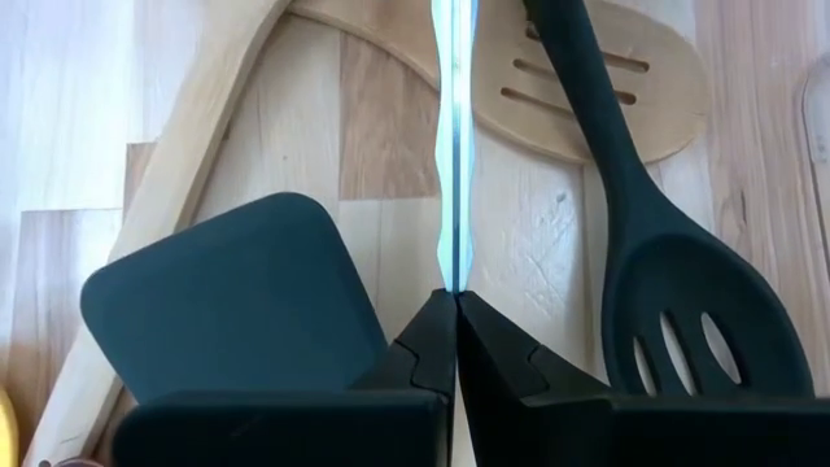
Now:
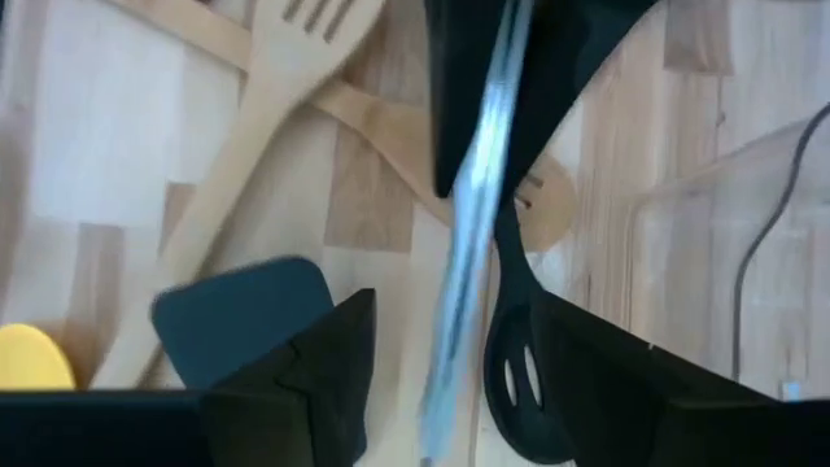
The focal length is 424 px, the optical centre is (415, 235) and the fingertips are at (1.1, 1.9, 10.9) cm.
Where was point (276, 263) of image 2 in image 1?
[263, 201]
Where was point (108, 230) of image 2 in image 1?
[56, 215]
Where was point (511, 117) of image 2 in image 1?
out of view
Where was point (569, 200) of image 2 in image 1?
[694, 80]
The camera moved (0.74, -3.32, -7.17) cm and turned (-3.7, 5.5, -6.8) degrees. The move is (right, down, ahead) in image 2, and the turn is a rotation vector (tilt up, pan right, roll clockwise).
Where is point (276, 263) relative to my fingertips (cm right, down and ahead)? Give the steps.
In image 1: (263, 201)
Lens distortion: small
Corrected for the turn = (263, 201) rotated by (3.7, -5.5, 6.8) degrees = (221, 150)
Parallax in y = 150 - 263 = -113 px
Pixels from centre = 150 - 235 = -85 px
Depth = (focal length * move down - pixels from centre * move ahead) / parallax = (424 * (-3.32) - (-85) * (-7.17)) / (-113) = (-1407.68 - 609.45) / (-113) = -2017.13 / (-113) = 17.9 cm
Right of the camera = (x - centre x) * depth / focal length = (276 - 415) * 17.9 / 424 = -5.9 cm
Down from the camera = (y - centre y) * depth / focal length = (263 - 235) * 17.9 / 424 = 1.2 cm
From the fingertips = (right, down, depth) - fingertips = (-5.9, 1.2, 17.9) - (1.1, 1.9, 10.9) = (-7.0, -0.7, 7.0) cm
Would closing now pinch that exact spot? no
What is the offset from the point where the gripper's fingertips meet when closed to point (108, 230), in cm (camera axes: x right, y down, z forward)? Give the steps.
In image 1: (56, 215)
Lens distortion: small
Corrected for the turn = (56, 215) rotated by (3.7, -5.5, 6.8) degrees = (-17, 135)
Parallax in x = -17 - 108 = -125 px
Pixels from centre = -17 - 415 = -432 px
Depth = (focal length * move right - pixels from centre * move ahead) / parallax = (424 * 0.74 - (-432) * (-7.17)) / (-125) = (313.76 - 3097.44) / (-125) = -2783.68 / (-125) = 22.3 cm
Right of the camera ~ -16.3 cm
Down from the camera ~ -0.3 cm
From the fingertips = (right, down, depth) - fingertips = (-16.3, -0.3, 22.3) - (1.1, 1.9, 10.9) = (-17.4, -2.2, 11.4) cm
Would closing now pinch that exact spot? no
